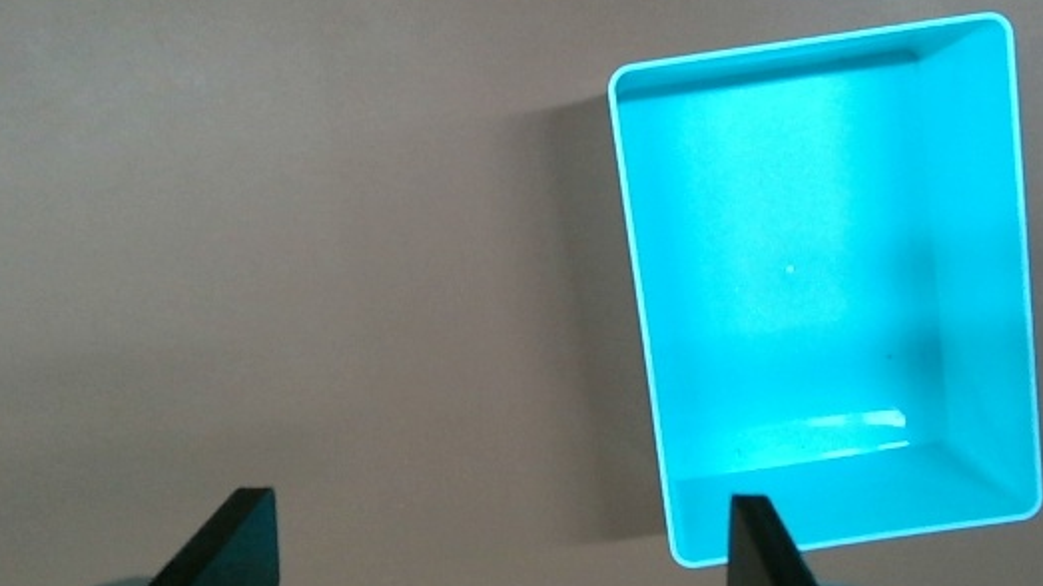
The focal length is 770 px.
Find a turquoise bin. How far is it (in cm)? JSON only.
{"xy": [824, 204], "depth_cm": 57.4}
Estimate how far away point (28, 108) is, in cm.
56.0
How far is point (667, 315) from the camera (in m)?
0.582
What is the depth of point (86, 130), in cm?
56.2
